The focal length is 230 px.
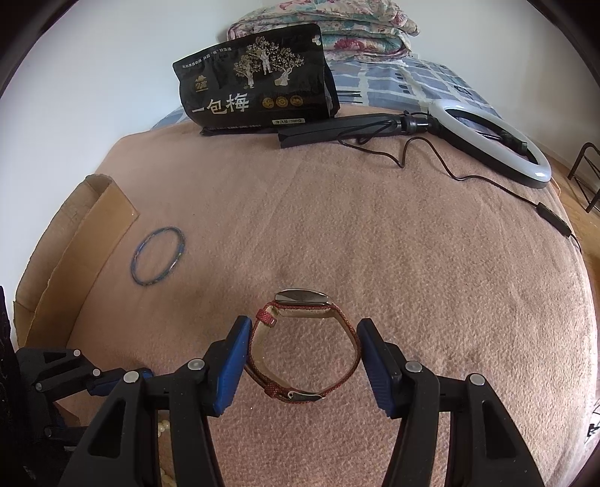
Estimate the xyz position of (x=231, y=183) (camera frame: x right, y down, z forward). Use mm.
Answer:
(-79, -86, 241)

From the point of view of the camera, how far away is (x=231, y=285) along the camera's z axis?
0.173 meters

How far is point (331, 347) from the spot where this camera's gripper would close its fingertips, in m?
0.028

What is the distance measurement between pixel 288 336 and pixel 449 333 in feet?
0.365

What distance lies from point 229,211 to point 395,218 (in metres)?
0.156

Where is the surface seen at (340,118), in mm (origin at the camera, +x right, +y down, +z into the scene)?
(48, -177, 246)

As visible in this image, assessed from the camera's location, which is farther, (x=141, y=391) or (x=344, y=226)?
(x=344, y=226)

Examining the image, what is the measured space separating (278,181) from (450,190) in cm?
18.4

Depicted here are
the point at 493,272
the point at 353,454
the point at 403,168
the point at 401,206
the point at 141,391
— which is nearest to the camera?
the point at 141,391

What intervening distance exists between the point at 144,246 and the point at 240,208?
11.8 cm

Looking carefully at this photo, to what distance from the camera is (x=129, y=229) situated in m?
0.233

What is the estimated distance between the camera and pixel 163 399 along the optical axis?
2.39 inches

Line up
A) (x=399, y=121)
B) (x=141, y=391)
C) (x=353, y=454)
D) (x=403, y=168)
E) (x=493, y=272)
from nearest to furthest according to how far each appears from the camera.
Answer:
(x=141, y=391) → (x=353, y=454) → (x=493, y=272) → (x=403, y=168) → (x=399, y=121)

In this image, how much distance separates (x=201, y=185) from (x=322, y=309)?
22.1 cm

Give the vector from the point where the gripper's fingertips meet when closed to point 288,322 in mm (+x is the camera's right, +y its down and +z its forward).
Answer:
(-10, 5, 23)

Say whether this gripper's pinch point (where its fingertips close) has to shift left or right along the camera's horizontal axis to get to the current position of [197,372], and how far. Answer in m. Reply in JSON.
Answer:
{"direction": "left", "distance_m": 0.039}

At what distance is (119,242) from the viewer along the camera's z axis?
0.732ft

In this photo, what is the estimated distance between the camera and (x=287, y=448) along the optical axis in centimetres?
10.6

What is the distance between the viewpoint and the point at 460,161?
0.225 metres

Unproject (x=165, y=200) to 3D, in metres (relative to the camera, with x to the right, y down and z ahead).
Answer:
(-0.173, -0.076, 0.248)

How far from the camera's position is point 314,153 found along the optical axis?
0.252 m

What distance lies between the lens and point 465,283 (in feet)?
0.481

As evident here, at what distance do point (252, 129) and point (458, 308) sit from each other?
0.340 meters

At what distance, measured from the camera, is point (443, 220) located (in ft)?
0.592

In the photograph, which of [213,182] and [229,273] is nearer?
[229,273]

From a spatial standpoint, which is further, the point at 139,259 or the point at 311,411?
the point at 139,259

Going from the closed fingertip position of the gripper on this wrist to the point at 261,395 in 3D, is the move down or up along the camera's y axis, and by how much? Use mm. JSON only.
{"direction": "down", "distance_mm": 50}
